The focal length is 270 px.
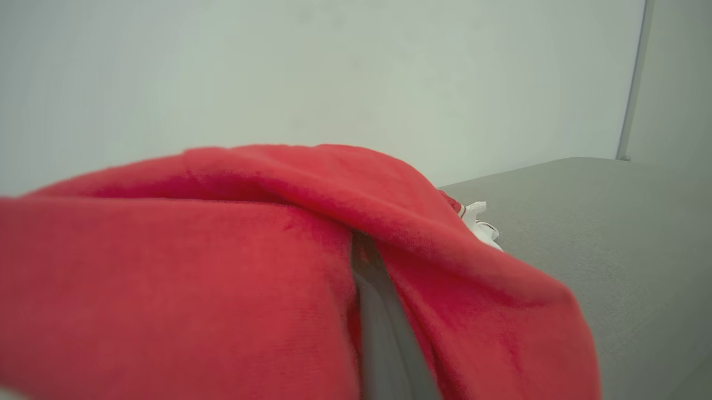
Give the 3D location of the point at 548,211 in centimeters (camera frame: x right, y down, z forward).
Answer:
(39.9, -1.5, 54.8)

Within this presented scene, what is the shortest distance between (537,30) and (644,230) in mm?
657

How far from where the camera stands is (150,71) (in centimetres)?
47.5

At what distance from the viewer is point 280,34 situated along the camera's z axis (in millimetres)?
531

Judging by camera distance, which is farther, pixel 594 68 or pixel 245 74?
pixel 594 68

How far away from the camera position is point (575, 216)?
0.519 m

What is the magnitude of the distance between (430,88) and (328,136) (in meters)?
0.302

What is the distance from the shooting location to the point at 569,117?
0.945 meters

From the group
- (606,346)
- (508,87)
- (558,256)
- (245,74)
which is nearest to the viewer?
(606,346)

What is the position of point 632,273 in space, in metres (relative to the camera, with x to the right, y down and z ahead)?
(0.396, 0.078, 0.365)

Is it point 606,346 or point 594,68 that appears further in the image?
point 594,68

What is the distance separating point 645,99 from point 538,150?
0.390 m

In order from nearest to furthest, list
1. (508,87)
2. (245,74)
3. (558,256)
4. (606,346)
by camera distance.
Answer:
(606,346) → (558,256) → (245,74) → (508,87)

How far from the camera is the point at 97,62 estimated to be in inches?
17.28

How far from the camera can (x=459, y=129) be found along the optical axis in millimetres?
780

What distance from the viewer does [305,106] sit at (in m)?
0.602

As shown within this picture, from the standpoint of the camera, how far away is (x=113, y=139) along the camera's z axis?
1.606 ft

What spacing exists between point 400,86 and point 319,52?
0.695 feet

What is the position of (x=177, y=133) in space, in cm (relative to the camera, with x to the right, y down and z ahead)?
(-35.3, -17.2, 52.7)

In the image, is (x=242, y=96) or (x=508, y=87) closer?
(x=242, y=96)

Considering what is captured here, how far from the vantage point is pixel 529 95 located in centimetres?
83.8

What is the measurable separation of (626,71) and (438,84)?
89.3cm

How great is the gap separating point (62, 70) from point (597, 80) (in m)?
1.489
